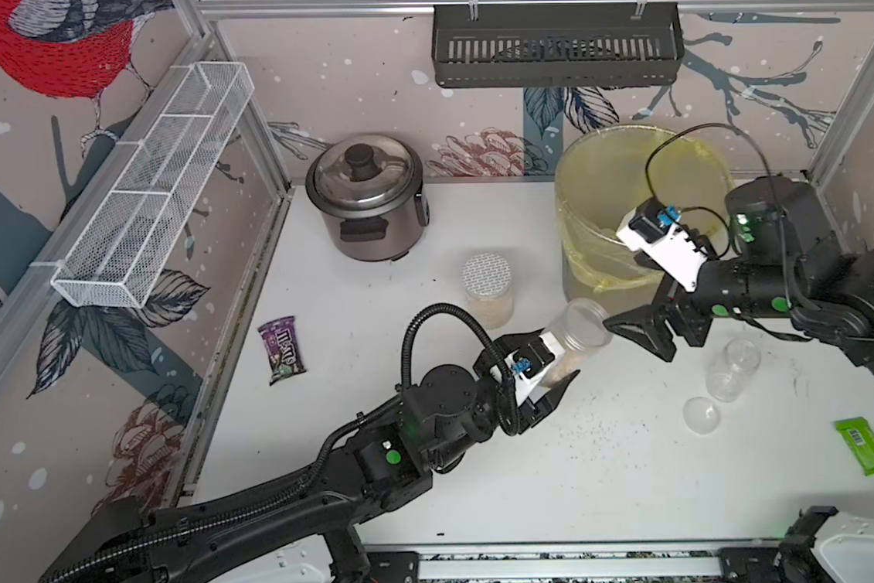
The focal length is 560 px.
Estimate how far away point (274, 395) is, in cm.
92.9
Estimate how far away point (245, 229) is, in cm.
118.5
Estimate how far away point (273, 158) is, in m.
1.222
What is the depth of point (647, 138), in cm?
92.5
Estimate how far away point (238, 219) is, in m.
1.202
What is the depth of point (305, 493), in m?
0.512
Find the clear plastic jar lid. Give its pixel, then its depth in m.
(698, 414), 0.903 m
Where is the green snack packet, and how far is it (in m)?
(873, 458), 0.845 m
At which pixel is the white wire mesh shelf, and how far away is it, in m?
(212, 93), 0.948 m
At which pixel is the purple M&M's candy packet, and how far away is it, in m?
(284, 360), 0.947 m
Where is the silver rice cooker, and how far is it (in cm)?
(366, 189), 98.7 cm
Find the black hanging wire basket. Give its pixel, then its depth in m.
(522, 45), 1.080 m
